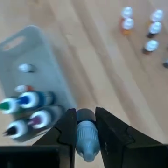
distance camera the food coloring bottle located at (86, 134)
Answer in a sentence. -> The food coloring bottle located at (86, 134) appears at a camera distance of 3.4 inches.
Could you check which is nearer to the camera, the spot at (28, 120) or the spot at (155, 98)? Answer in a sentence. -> Between the spot at (28, 120) and the spot at (155, 98), the one that comes first in depth is the spot at (28, 120).
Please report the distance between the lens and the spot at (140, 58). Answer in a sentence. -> The estimated depth of the spot at (140, 58) from the camera is 12.5 inches.
